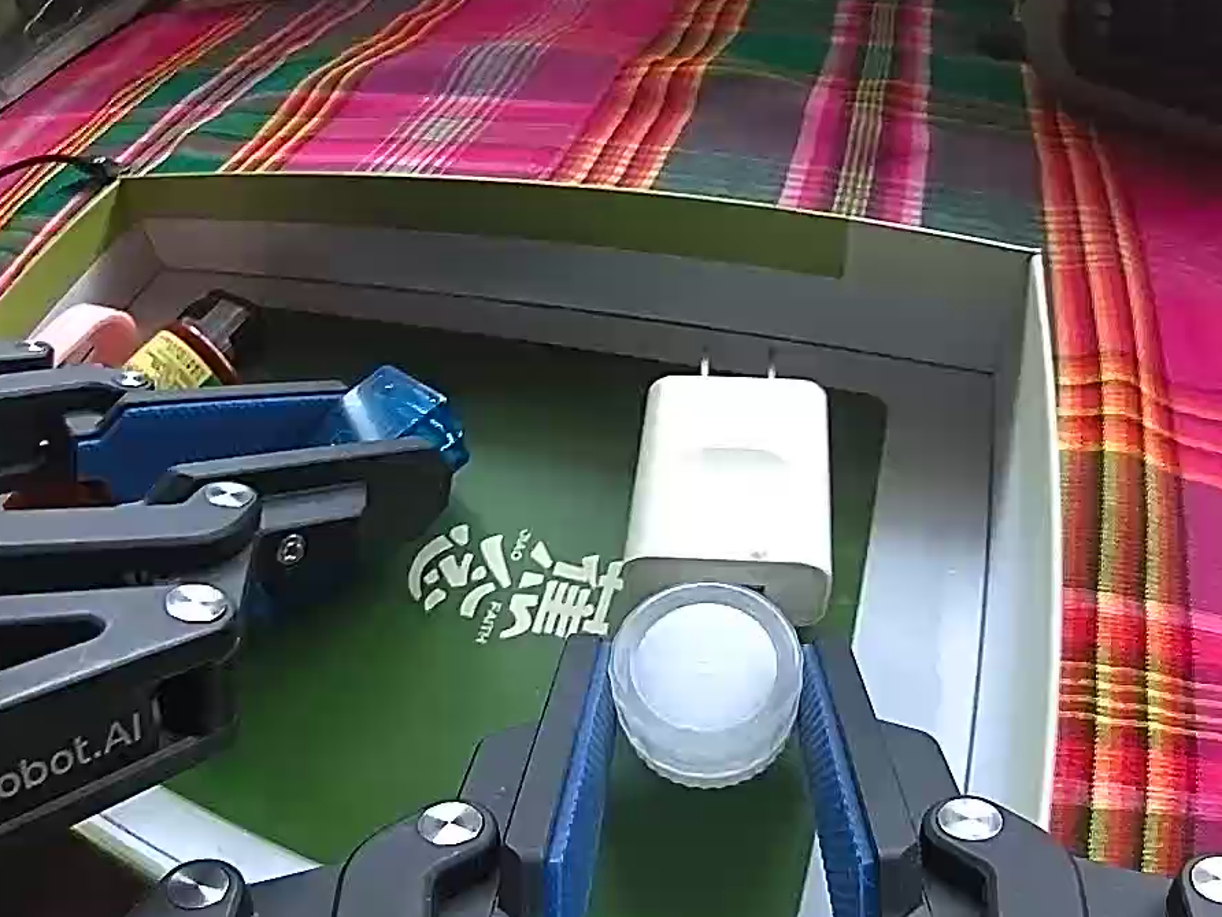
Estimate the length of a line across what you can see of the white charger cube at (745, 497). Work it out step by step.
True size ~ 3.2 cm
Opposite edges: (635, 488), (830, 504)
Size in the image = sqrt((830 - 635)**2 + (504 - 488)**2) = 196 px
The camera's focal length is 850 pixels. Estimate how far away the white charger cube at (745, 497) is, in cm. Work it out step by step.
Depth = focal length * true size / size in the image = 850 * 3.2 / 196 = 13.9 cm
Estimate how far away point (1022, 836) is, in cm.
7.5
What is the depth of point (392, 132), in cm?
25.8
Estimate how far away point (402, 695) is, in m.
0.135
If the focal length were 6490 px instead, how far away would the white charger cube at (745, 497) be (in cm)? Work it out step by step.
Depth = focal length * true size / size in the image = 6490 * 3.2 / 196 = 106.0 cm
